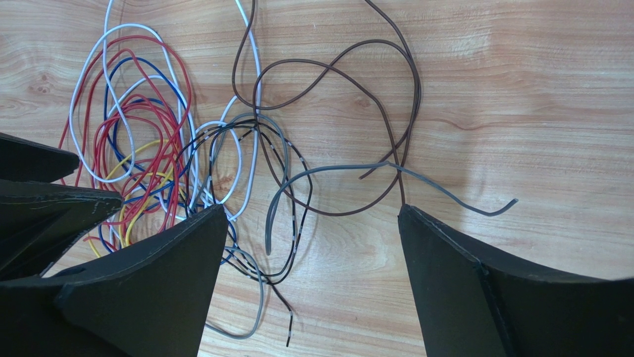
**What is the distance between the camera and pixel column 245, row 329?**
roughly 0.227 metres

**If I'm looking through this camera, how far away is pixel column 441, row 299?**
roughly 0.099 metres

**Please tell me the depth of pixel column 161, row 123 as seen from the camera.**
roughly 0.233 metres

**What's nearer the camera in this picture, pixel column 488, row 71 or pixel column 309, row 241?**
pixel column 488, row 71

